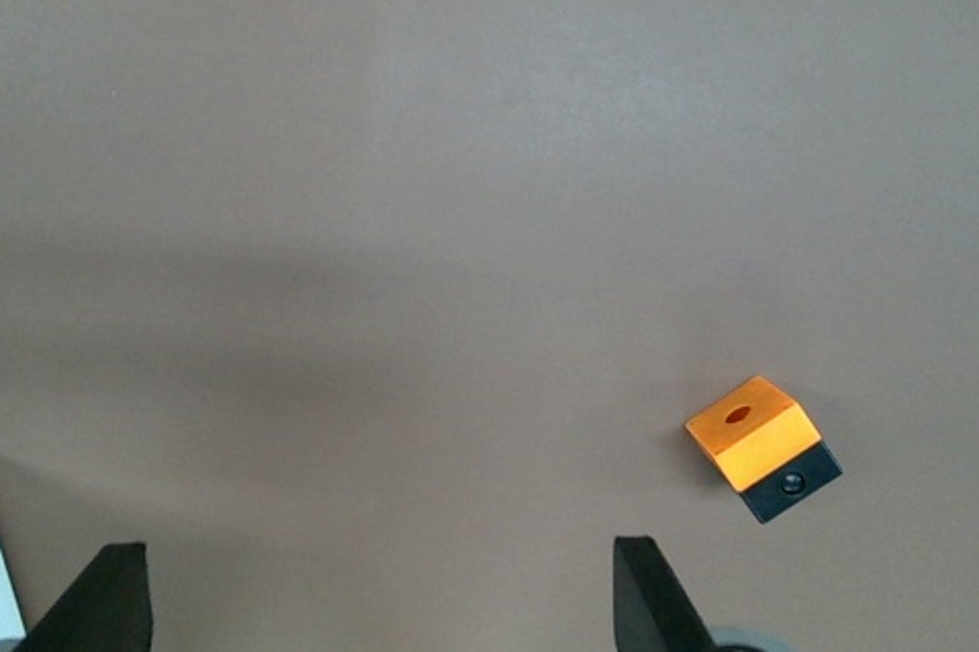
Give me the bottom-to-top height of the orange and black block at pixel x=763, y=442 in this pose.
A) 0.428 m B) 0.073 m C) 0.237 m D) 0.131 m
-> B
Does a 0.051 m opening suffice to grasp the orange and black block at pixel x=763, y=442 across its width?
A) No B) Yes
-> A
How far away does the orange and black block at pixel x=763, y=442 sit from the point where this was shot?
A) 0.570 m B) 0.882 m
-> A
